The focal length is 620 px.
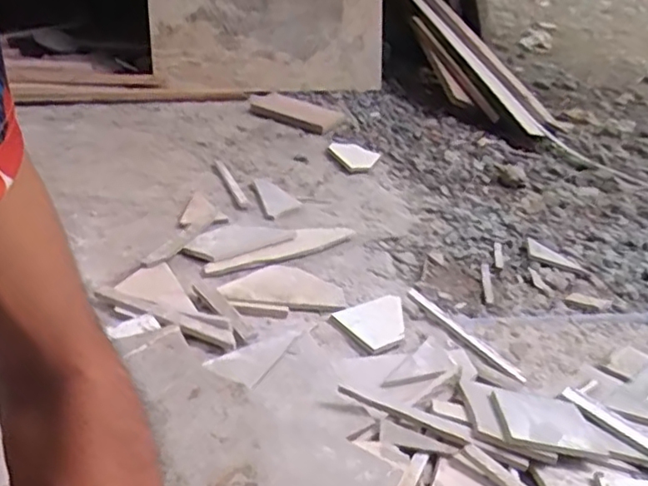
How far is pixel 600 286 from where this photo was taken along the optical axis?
1.022 m

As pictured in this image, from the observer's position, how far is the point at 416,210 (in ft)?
3.768

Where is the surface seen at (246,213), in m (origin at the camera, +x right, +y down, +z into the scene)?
(-0.130, -0.049, 1.045)

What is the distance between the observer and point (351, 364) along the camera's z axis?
28.70 inches

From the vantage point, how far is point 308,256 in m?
0.944

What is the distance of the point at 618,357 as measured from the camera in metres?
0.826

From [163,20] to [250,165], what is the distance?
0.468 metres

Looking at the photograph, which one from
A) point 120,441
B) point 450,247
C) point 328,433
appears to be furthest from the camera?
point 450,247

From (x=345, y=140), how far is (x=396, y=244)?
0.409 metres

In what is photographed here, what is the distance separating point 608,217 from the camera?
126.5 cm

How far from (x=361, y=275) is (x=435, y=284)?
126mm

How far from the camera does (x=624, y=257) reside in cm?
113.0

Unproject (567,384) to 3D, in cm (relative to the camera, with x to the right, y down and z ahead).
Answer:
(29.6, 17.2, 75.8)

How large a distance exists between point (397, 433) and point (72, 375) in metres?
0.373

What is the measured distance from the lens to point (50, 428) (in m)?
0.330

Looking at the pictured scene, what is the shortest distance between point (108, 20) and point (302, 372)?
45.82 inches

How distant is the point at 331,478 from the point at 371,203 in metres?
0.657

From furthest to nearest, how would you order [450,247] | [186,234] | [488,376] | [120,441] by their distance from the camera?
[450,247] → [186,234] → [488,376] → [120,441]

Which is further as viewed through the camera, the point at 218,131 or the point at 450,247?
the point at 218,131

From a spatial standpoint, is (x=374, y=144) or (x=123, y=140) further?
(x=374, y=144)

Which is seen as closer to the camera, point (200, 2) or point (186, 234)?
point (186, 234)

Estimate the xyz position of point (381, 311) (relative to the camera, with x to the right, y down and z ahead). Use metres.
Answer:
(0.076, 0.091, 0.825)

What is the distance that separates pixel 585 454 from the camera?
25.13 inches
